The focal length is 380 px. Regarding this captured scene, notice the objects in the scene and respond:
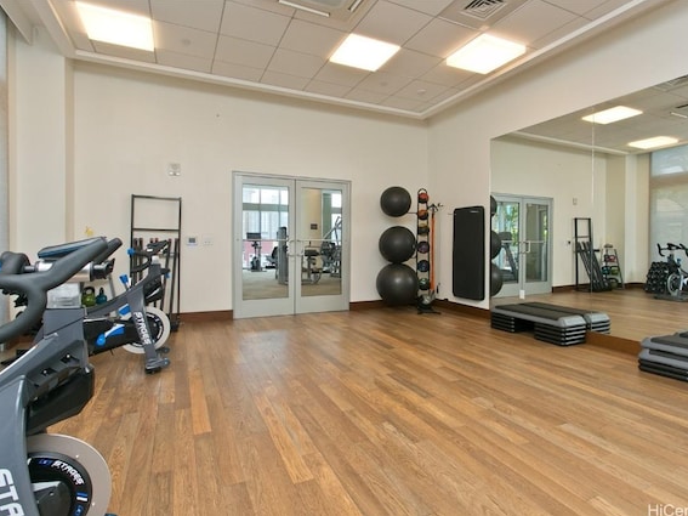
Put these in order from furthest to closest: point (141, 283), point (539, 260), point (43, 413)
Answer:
1. point (539, 260)
2. point (141, 283)
3. point (43, 413)

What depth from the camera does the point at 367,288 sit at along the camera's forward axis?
6925mm

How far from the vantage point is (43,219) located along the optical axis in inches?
183

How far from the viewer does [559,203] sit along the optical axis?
541cm

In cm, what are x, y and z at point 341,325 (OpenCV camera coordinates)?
(-3, 99, 545)

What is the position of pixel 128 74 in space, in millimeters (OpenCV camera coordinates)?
(-3031, -2578, 5418)

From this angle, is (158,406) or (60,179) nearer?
(158,406)

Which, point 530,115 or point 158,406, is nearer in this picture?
point 158,406

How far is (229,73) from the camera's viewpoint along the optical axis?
5.24 meters

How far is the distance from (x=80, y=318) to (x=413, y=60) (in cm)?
475

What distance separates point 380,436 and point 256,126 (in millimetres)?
5253

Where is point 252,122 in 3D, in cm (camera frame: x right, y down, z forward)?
(-145, -218, 609)

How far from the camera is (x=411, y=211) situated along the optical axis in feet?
23.5

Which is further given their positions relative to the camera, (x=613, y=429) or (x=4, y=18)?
(x=4, y=18)

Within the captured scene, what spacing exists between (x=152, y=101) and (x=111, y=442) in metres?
4.88

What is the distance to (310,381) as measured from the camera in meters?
3.23

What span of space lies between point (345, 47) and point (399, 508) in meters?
4.67

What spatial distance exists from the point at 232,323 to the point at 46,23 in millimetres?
4057

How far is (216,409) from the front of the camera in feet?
8.87

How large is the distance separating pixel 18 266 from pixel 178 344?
12.1 feet

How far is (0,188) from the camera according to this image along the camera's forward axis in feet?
13.8

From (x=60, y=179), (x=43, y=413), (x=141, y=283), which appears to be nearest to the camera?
(x=43, y=413)

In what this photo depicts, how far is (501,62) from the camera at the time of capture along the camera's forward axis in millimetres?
4783
